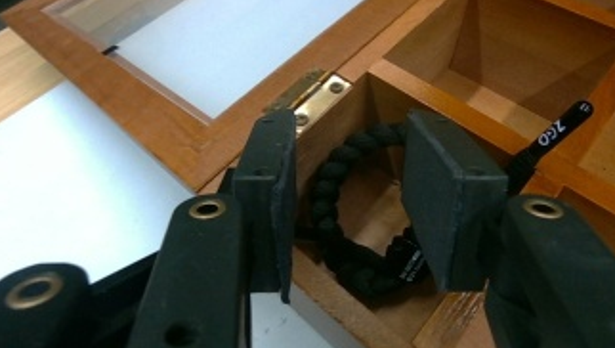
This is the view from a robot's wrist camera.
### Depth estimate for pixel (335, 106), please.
12.6 centimeters, roughly.

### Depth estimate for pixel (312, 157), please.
13.1 centimeters, roughly.

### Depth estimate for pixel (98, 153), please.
18.6 centimeters, roughly.

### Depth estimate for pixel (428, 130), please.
9.3 centimeters, roughly.

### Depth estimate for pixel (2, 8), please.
136.7 centimeters, roughly.

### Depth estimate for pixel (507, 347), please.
6.9 centimeters, roughly.

